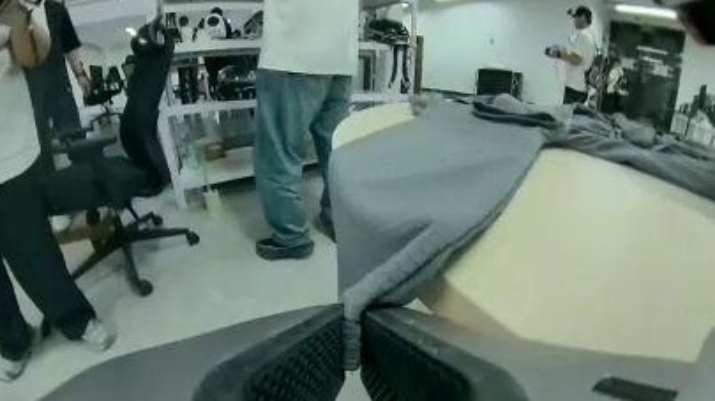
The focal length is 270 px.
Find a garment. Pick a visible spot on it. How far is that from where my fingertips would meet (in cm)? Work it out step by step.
Where the fingertips would meet: pixel (363, 303), depth ≈ 11.0 cm
Garment: pixel (299, 108), depth ≈ 100.2 cm
Forward = object depth - fingertip depth = 100.2 - 11.0 = 89.2 cm
Right of the fingertips ≈ -18.6 cm
Down from the fingertips ≈ -33.2 cm
Distance = √(forward² + right² + down²) = √(89.2² + (-18.6)² + (-33.2)²) = 97.0 cm
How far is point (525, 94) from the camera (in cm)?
458.2
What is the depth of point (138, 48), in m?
1.061
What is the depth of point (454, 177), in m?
0.179
